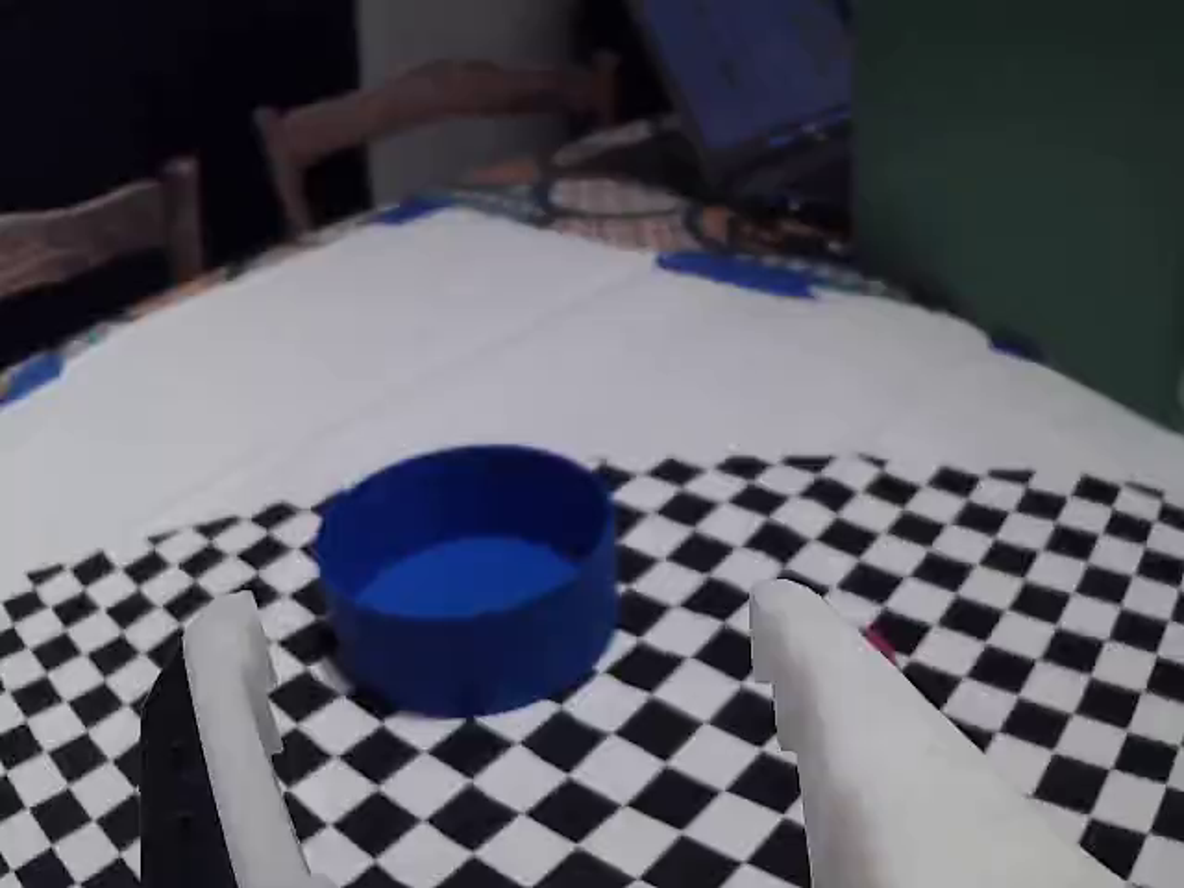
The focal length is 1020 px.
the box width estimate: 9.4 centimeters
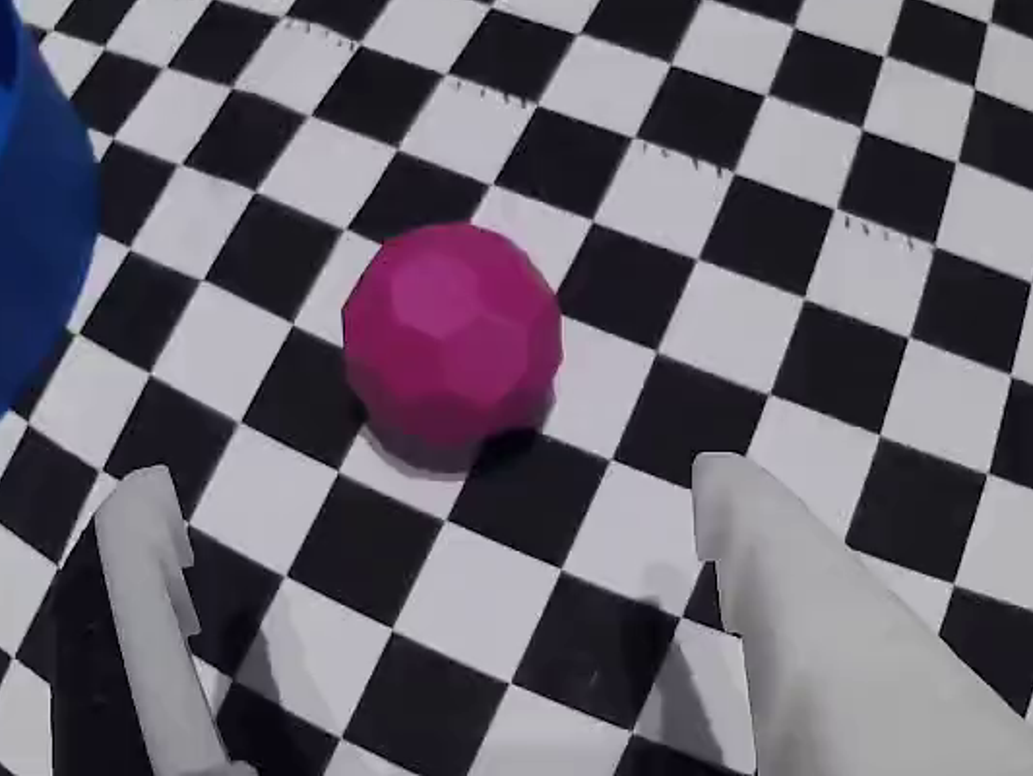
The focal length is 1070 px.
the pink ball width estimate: 3.3 centimeters
